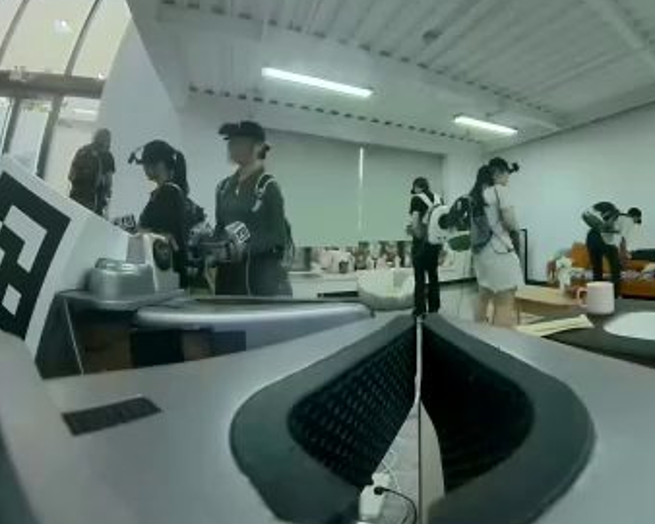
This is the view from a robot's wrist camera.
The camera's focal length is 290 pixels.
Prompt: From the camera, how far is the point at x=390, y=247?
Response: About 512cm

Prompt: what depth is the point at x=314, y=241 at
Response: About 480cm

Prompt: am i right that the point at x=611, y=195 is further from camera than the point at x=340, y=121
Return a boolean.
Response: False

Prompt: Find the depth of the point at x=155, y=94.
Response: About 311cm

Prompt: How far is the point at x=469, y=299 from me, looking through this camera?
Response: About 403cm

